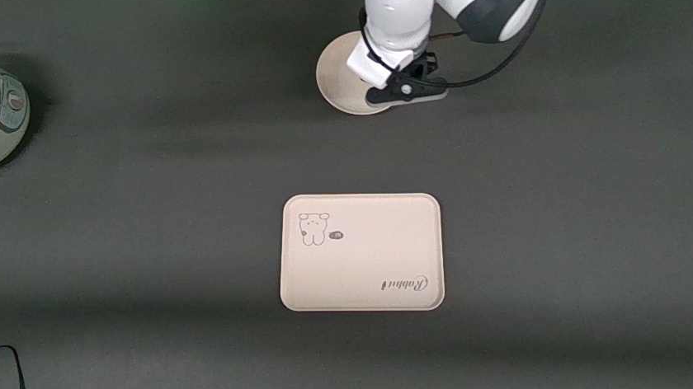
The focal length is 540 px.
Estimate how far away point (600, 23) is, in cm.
117.7
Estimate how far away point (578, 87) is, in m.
1.127
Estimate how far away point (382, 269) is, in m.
1.014
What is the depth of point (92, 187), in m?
1.096
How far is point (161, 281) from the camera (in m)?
1.021
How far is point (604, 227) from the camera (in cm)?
102.0
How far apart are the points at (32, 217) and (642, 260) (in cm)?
118.4
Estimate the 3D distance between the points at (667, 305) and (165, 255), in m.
0.933
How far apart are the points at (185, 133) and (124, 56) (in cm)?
24.4
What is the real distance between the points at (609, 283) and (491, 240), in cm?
22.1
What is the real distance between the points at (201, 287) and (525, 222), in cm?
63.0
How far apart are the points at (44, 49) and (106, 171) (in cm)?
34.5
